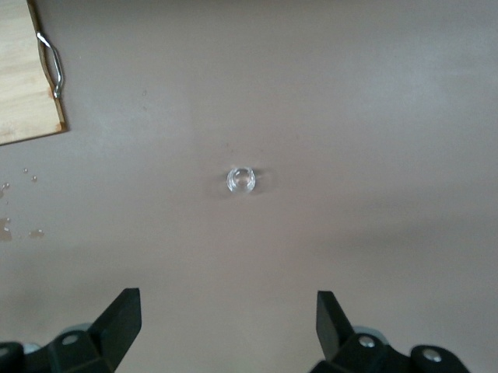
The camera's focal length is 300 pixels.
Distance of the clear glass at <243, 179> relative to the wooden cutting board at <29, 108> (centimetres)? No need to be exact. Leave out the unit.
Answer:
41
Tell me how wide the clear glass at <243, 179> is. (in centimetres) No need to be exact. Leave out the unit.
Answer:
5
